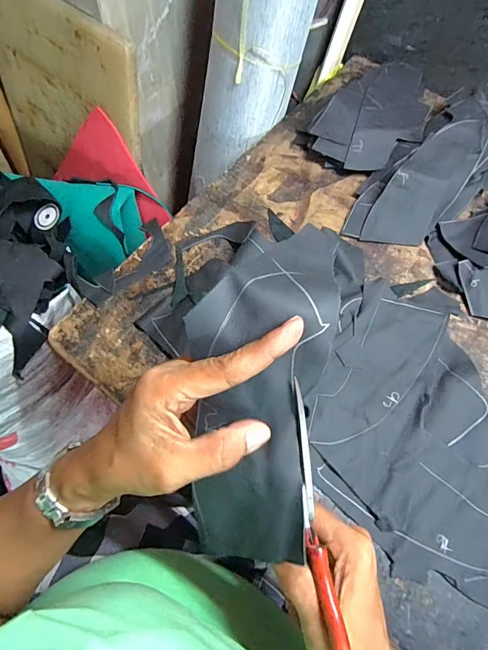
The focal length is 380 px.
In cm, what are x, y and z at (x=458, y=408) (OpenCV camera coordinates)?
(21.1, 8.3, 37.5)

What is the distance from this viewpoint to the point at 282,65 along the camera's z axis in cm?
46.4

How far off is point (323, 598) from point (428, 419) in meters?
0.218

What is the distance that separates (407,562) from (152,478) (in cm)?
25.7

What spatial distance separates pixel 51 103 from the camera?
1.951 feet

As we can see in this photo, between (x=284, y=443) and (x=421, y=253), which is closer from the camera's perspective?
(x=284, y=443)

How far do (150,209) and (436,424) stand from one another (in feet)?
1.606

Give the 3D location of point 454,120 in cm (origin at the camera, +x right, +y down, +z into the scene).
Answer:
(25.4, -24.8, 46.0)

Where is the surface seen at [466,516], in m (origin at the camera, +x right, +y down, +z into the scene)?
(0.198, 0.171, 0.338)

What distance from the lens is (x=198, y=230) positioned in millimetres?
453

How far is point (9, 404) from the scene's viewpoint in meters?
0.565

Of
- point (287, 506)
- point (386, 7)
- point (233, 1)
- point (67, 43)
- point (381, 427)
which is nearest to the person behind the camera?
point (287, 506)

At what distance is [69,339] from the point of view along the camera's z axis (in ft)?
1.285

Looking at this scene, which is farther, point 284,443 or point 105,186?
point 105,186

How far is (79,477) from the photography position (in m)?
0.225

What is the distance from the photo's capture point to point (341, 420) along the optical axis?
14.43 inches

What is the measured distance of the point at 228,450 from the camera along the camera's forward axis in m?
0.202

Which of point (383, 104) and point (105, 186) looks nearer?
point (383, 104)

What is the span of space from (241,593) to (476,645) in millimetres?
194

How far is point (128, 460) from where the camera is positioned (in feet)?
0.664

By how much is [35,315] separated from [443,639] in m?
0.546

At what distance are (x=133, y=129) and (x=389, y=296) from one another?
399 millimetres

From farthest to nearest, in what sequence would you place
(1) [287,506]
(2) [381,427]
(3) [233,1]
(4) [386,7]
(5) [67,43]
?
(4) [386,7]
(5) [67,43]
(3) [233,1]
(2) [381,427]
(1) [287,506]
